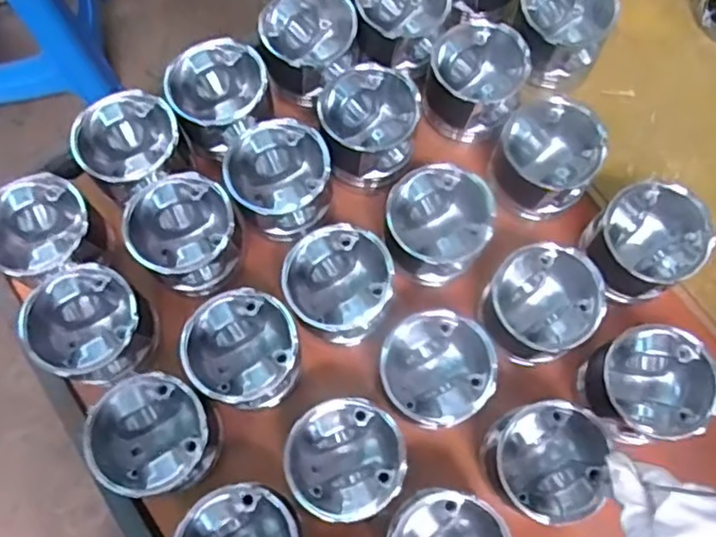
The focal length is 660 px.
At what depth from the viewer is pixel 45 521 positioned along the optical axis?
118.3 cm

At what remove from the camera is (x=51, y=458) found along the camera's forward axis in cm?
120.2

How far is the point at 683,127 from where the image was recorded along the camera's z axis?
68.4 centimetres

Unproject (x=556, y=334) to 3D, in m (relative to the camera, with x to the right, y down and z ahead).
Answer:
(0.165, 0.055, 0.548)

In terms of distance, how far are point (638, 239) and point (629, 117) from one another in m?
0.148

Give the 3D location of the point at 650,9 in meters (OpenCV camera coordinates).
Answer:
(0.322, -0.285, 0.727)

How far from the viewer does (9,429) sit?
3.948ft

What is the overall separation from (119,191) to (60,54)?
84.2 cm

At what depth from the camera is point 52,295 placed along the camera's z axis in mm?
562

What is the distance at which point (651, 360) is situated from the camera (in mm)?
567

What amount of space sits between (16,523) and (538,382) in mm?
1020

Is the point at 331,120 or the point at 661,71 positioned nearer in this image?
the point at 331,120

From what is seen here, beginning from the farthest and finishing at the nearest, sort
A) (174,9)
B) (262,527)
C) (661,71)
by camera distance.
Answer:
1. (174,9)
2. (661,71)
3. (262,527)

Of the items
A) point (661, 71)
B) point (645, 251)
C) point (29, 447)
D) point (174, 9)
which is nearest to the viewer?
point (645, 251)

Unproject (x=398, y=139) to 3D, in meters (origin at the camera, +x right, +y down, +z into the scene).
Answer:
(0.036, -0.116, 0.594)

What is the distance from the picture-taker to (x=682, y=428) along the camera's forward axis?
0.530 meters

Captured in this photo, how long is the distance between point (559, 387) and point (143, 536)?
0.395 m

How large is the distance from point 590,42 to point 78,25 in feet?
3.390

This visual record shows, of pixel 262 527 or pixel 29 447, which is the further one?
pixel 29 447

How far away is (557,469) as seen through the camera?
22.00 inches

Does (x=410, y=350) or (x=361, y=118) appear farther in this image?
(x=361, y=118)

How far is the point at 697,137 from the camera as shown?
682mm

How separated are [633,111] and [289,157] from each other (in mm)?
361
